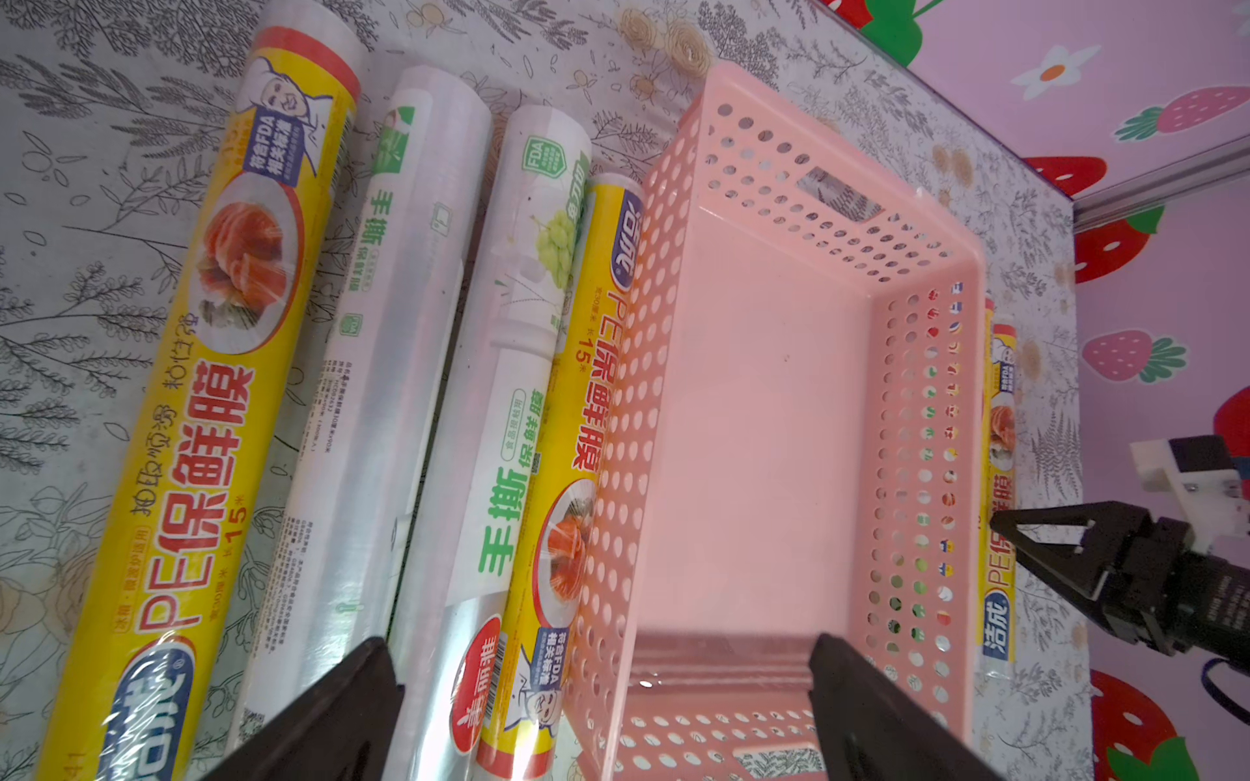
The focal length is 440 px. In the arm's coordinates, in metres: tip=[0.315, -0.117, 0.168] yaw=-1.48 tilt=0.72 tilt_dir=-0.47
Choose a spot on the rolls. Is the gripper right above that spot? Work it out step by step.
Rolls: at (204, 407)
Going straight down, the gripper lands at: (505, 552)
Offset right in the picture ≈ -0.110 m
Offset up in the picture ≈ 0.057 m
Picture right, in the arm's axes = (cos(yaw), sin(yaw)) = (cos(-1.48), sin(-1.48)) = (0.091, -0.996)
Picture up, in the arm's axes = (-sin(yaw), cos(yaw)) = (0.996, 0.091)
Move = offset right × picture right + offset up × picture up = -0.110 × (0.091, -0.996) + 0.057 × (0.996, 0.091) = (0.047, 0.115) m
Target = tip + move = (0.315, -0.117) + (0.047, 0.115) = (0.362, -0.002) m
Distance to move = √(0.047² + 0.115²) = 0.124 m
Lined up (within 0.02 m)? 0.124 ≥ 0.02, so no
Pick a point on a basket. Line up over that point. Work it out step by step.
Basket: at (777, 407)
Going straight down, the gripper lands at: (505, 552)
Offset right in the picture ≈ 0.206 m
Offset up in the picture ≈ 0.075 m
Picture right, in the arm's axes = (cos(yaw), sin(yaw)) = (cos(-1.48), sin(-1.48)) = (0.091, -0.996)
Picture up, in the arm's axes = (-sin(yaw), cos(yaw)) = (0.996, 0.091)
Move = offset right × picture right + offset up × picture up = 0.206 × (0.091, -0.996) + 0.075 × (0.996, 0.091) = (0.093, -0.198) m
Target = tip + move = (0.315, -0.117) + (0.093, -0.198) = (0.408, -0.315) m
Distance to move = √(0.093² + (-0.198)²) = 0.219 m
Already lined up (within 0.02 m)? 0.219 ≥ 0.02, so no
